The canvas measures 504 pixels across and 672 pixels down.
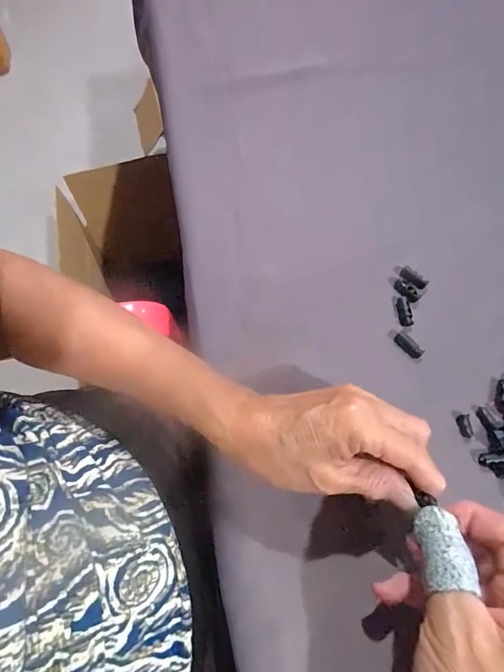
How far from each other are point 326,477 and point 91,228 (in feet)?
2.588

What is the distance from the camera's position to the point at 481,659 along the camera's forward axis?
0.166 metres

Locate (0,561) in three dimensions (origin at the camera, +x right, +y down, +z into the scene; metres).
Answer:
(-0.120, 0.108, 0.185)

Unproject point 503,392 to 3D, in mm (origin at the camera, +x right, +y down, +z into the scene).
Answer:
(186, 41, 286)

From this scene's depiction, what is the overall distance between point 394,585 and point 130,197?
0.772 meters

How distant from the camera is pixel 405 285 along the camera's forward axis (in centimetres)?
32.8

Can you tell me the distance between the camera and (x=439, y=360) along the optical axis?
0.693 metres

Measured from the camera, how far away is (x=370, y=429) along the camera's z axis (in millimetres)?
216

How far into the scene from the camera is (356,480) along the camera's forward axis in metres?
0.225

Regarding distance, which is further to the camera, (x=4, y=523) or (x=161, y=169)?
(x=161, y=169)

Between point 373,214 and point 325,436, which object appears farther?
point 373,214

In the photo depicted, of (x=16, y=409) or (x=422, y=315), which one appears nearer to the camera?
(x=16, y=409)

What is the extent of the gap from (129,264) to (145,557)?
0.739 metres

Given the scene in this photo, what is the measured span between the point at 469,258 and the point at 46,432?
0.625 m

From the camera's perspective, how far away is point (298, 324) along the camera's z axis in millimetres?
652

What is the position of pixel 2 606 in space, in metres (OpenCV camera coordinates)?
(-0.116, 0.126, 0.180)

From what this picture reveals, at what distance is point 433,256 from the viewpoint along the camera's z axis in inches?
24.09

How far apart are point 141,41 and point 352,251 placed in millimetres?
508

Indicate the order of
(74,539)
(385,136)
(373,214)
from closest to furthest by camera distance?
(74,539) → (385,136) → (373,214)

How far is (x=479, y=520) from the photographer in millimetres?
211

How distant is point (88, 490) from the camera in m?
0.263

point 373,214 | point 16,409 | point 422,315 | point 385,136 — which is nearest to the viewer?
point 16,409

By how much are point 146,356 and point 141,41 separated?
65.7 cm
